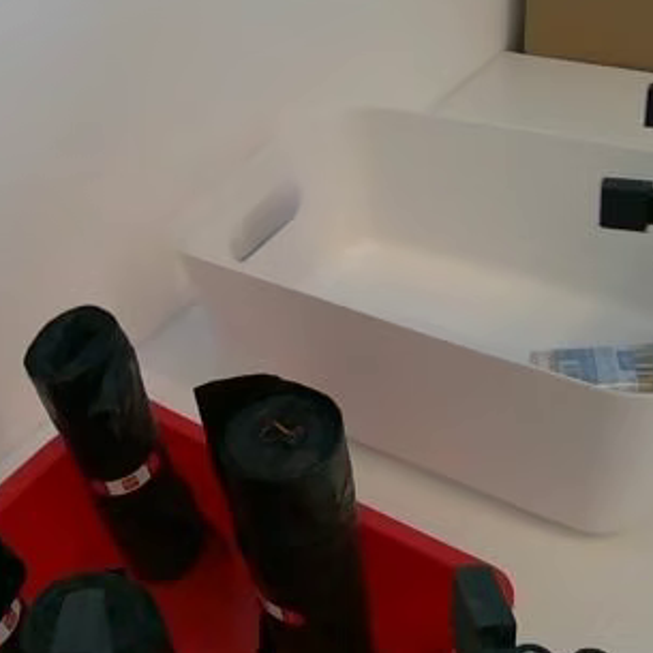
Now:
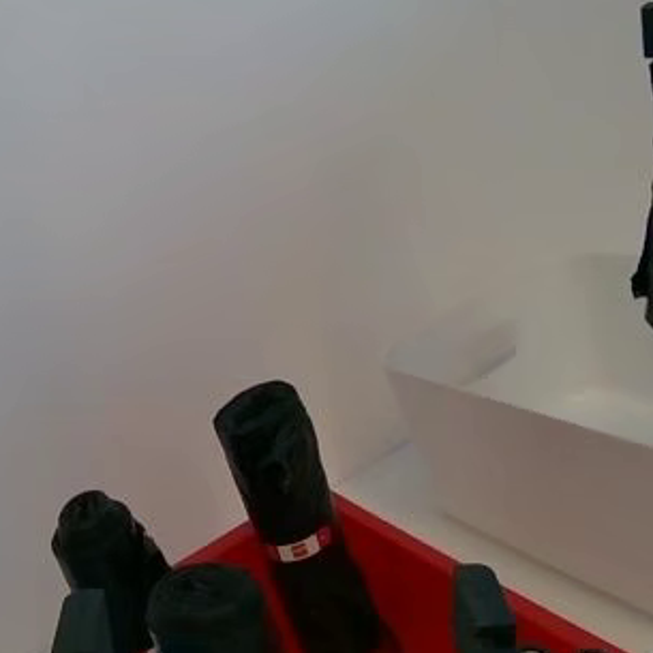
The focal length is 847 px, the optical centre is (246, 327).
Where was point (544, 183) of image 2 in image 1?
[314, 20]
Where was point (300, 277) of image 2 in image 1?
[73, 147]
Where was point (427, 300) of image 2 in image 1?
[203, 158]
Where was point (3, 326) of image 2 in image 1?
out of view
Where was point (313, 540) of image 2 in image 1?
[143, 470]
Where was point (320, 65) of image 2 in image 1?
out of view
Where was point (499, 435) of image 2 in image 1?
[312, 327]
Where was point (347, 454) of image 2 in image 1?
[131, 328]
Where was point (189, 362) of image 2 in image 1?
out of view
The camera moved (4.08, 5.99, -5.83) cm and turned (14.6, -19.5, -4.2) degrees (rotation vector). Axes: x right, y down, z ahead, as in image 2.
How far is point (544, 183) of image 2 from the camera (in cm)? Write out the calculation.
Same point in image 1: (314, 20)
Lens distortion: small
With the camera's turn undone = (314, 20) rotated by (-14.6, 19.5, 4.2) degrees = (628, 250)
Parallax in x = 628 - 544 = 84 px
Pixels from centre = 628 - 246 = 382 px
Depth = (focal length × move right - pixels from centre × move ahead) / parallax = (847 × 4.08 - 382 × (-5.83)) / 84 = (3455.76 - (-2227.06)) / 84 = 5682.82 / 84 = 67.7 cm
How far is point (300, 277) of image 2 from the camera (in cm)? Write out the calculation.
Same point in image 1: (73, 147)
Lens distortion: small
With the camera's turn undone = (73, 147) rotated by (-14.6, 19.5, 4.2) degrees = (372, 367)
Parallax in y = 367 - 277 = 90 px
Pixels from centre = 367 - 327 = 40 px
Depth = (focal length × move down - pixels from centre × move ahead) / parallax = (847 × 5.99 - 40 × (-5.83)) / 90 = (5073.53 - (-233.2)) / 90 = 5306.73 / 90 = 59.0 cm
